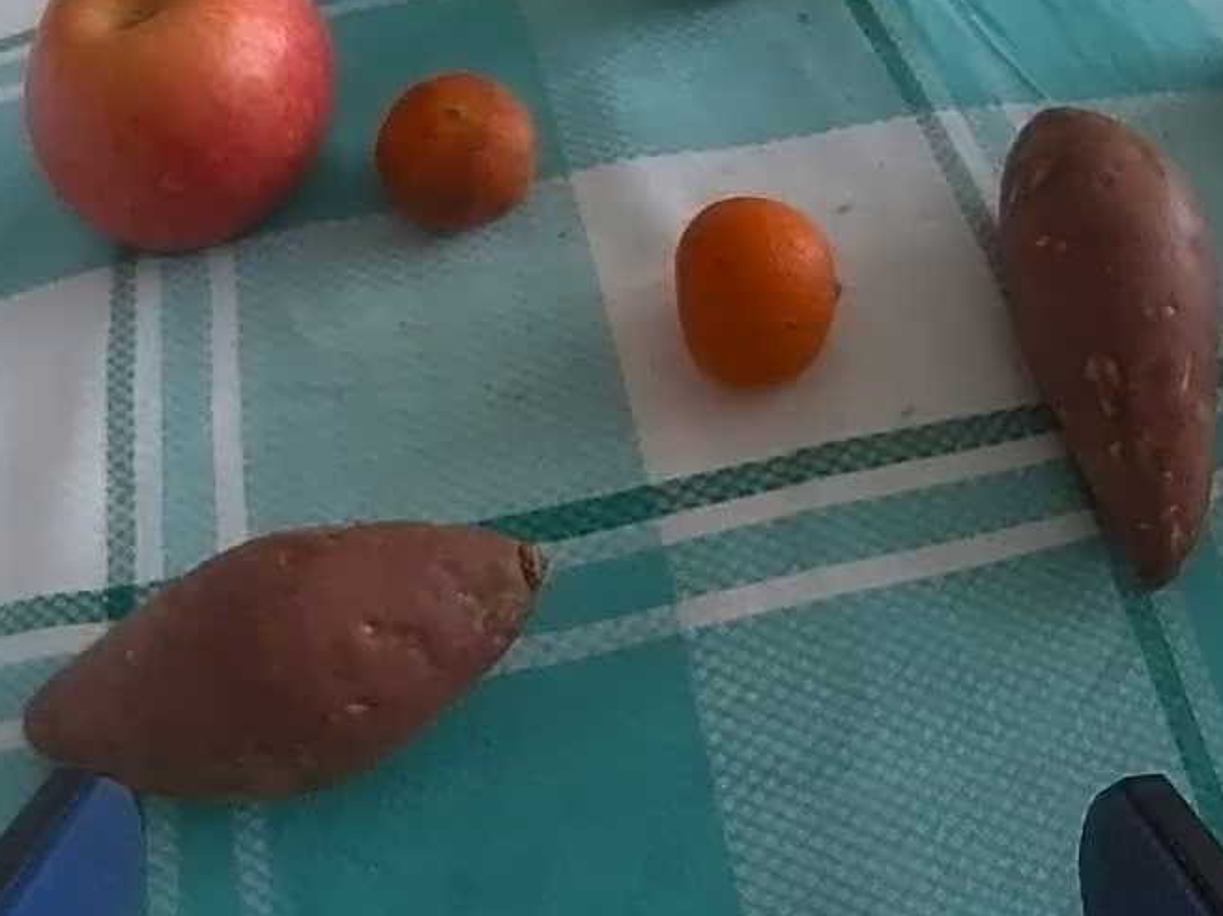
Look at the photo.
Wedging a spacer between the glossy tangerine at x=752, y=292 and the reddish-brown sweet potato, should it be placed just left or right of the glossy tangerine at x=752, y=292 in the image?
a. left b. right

a

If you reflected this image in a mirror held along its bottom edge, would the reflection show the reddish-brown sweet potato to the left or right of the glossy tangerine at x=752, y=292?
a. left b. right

a

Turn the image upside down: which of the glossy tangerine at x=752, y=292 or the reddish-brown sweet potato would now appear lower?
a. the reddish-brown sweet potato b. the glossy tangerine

b

